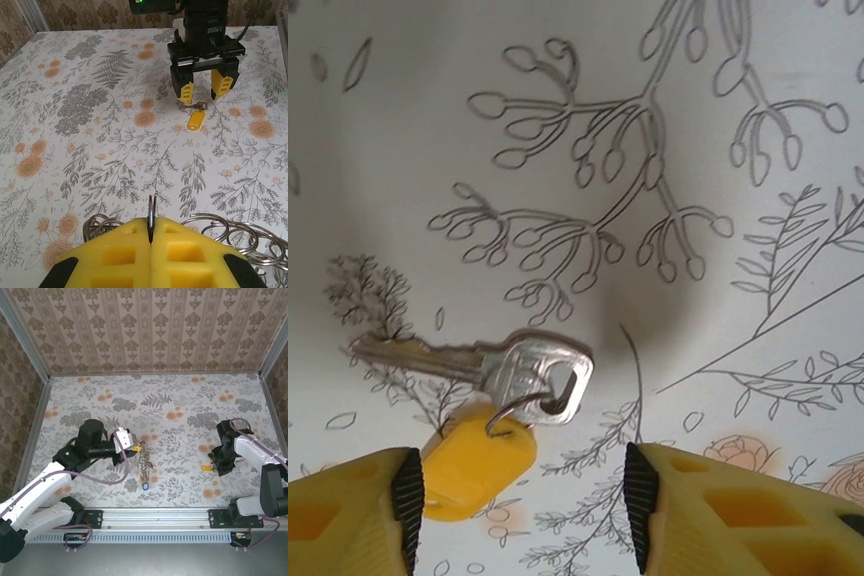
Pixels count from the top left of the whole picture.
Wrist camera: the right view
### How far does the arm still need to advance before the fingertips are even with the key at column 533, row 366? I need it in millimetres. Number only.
18

